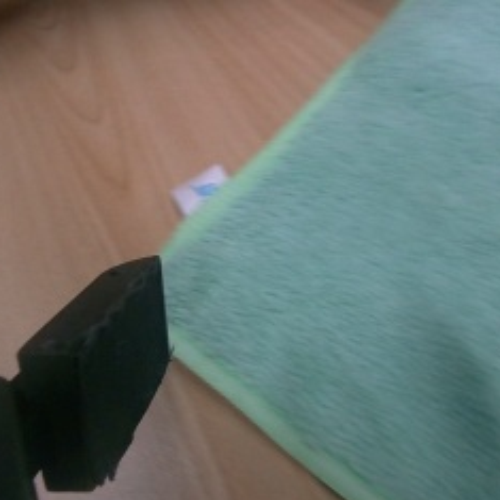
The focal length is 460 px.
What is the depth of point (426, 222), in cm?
15.1
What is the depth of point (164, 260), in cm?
15.7
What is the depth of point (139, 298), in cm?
8.3
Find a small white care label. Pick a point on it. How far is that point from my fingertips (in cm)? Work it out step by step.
Where the fingertips would meet: at (335, 281), depth ≈ 11.2 cm
Small white care label: at (192, 194), depth ≈ 16.9 cm
Ahead = object depth - fingertip depth = 16.9 - 11.2 = 5.7 cm
Right of the fingertips ≈ -4.8 cm
Down from the fingertips ≈ -2.8 cm
Straight-line distance = sqrt(ahead^2 + right^2 + down^2) = sqrt(5.7^2 + (-4.8)^2 + (-2.8)^2) = 8.0 cm
